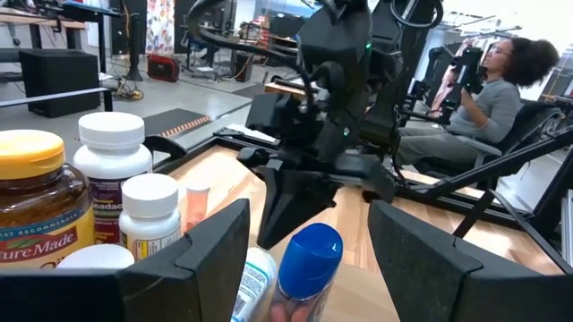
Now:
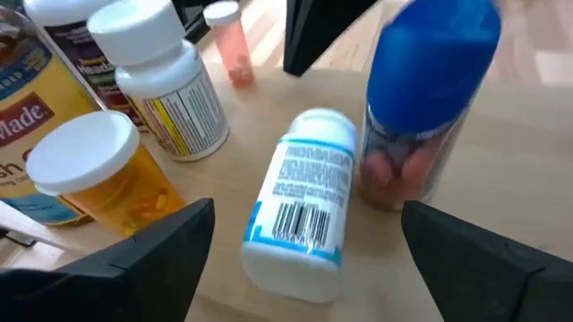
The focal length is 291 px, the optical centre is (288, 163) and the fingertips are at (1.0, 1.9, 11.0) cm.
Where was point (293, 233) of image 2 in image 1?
out of view
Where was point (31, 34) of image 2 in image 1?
[87, 186]
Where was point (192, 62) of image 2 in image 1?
[176, 221]
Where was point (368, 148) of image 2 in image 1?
[274, 301]
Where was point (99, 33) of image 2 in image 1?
[131, 197]
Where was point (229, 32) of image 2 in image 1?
[197, 199]
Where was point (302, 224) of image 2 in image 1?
out of view
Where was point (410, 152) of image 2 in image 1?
[296, 307]
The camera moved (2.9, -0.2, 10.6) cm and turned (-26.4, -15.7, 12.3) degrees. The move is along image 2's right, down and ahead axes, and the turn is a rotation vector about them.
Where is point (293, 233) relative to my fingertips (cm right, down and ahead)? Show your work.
In image 1: out of view, so can't triangulate
Depth ≈ 9.9 cm
Right of the camera = (x - centre x) × depth / focal length = (293 - 288) × 9.9 / 291 = 0.2 cm
Down from the camera = (y - centre y) × depth / focal length = (233 - 163) × 9.9 / 291 = 2.4 cm
Offset = (right, down, depth) - fingertips = (0.2, 2.4, 9.9) - (1.0, 1.9, 11.0) = (-0.8, 0.5, -1.1) cm
Would closing now pinch that exact spot? yes
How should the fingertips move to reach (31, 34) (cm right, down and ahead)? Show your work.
In image 1: (87, 186)
Lens distortion: small
Without the rotation = (87, 186) rotated by (26.4, 15.7, -12.3) degrees = (178, 85)
Disparity in x = 178 - 31 = 147 px
Pixels from centre = 178 - 288 = -110 px
Depth = (focal length × move right - pixels from centre × move ahead) / disparity = (291 × 2.9 - (-110) × 10.6) / 147 = (843.9 - (-1166)) / 147 = 2009.9 / 147 = 13.7 cm
Right of the camera ≈ -12.2 cm
Down from the camera ≈ -6.2 cm
Offset = (right, down, depth) - fingertips = (-12.2, -6.2, 13.7) - (1.0, 1.9, 11.0) = (-13.2, -8.1, 2.7) cm
Would closing now pinch that exact spot? no
